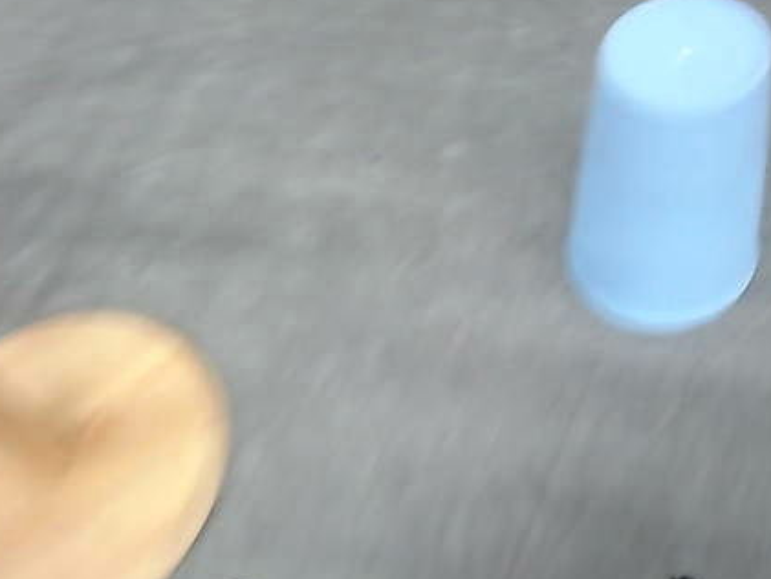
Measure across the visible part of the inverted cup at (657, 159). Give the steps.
Real size: about 6.9 cm
Endpoints: (580, 153), (764, 169)
Size in the image = sqrt((764 - 580)^2 + (169 - 153)^2) = 185 px
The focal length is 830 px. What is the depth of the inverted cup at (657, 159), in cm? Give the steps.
Distance from the camera = focal length * real size / size in the image = 830 * 6.9 / 185 = 31.0 cm
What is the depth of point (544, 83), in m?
0.433
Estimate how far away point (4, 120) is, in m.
0.476
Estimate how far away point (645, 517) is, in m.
0.321
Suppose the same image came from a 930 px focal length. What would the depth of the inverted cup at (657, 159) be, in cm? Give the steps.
Distance from the camera = focal length * real size / size in the image = 930 * 6.9 / 185 = 34.7 cm
